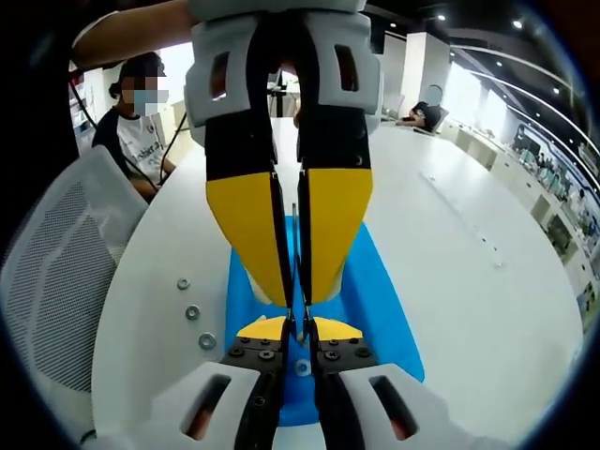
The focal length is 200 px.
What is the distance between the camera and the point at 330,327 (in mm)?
92

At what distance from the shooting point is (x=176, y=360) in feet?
0.397

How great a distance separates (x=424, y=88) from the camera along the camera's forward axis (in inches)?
99.82

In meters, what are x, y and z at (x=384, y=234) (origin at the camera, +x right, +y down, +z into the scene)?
(0.111, 0.008, 0.250)

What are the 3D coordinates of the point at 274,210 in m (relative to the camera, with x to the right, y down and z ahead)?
(-0.008, -0.006, 0.059)

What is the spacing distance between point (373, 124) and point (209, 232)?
0.767 ft

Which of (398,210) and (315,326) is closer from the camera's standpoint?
(315,326)

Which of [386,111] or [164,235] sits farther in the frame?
[386,111]

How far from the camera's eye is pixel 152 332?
0.441ft

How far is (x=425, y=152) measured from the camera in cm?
54.2

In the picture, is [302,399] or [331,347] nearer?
[331,347]

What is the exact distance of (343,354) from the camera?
0.228 ft

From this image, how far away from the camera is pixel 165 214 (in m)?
0.261

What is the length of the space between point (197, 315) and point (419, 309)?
0.225m

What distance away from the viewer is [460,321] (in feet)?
0.505

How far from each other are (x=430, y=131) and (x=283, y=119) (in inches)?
72.40

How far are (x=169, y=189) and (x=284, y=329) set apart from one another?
353mm

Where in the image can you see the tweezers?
(305,326)

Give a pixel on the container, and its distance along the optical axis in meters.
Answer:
(375, 300), 0.149 meters
